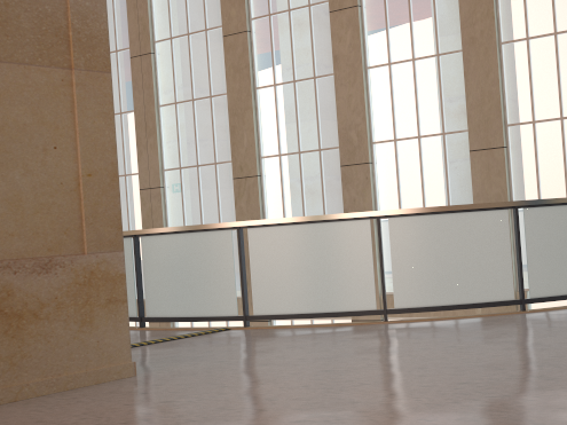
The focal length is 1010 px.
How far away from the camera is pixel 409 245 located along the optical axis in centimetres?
1584

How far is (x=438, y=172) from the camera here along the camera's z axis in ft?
70.5

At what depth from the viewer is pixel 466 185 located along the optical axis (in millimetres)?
21051

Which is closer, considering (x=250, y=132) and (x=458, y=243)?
(x=458, y=243)

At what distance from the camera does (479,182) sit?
815 inches

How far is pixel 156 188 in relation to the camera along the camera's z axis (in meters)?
26.7

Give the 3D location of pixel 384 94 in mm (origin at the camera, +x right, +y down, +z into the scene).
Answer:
(2227, -2601, 22286)

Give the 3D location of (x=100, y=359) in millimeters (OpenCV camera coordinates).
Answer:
(-2047, 1644, 11485)

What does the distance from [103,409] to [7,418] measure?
0.87 meters

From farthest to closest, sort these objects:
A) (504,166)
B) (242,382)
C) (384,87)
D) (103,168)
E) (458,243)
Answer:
(384,87)
(504,166)
(458,243)
(103,168)
(242,382)

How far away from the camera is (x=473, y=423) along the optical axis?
7.52m

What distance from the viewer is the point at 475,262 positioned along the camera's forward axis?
15.8 meters

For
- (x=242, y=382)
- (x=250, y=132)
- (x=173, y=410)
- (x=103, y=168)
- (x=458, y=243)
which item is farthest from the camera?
(x=250, y=132)

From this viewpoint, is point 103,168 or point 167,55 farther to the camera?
point 167,55

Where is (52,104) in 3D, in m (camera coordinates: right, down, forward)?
(-2.52, -1.17, 11.26)

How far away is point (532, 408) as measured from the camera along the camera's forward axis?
7.92 m

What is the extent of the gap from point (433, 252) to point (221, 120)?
35.2ft

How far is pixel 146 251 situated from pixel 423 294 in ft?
17.1

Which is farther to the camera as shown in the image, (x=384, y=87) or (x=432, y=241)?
(x=384, y=87)

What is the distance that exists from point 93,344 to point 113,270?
0.87 m

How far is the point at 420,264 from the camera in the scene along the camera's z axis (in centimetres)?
1582

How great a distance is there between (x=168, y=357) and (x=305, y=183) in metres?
10.9

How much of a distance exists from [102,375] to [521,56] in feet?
39.8
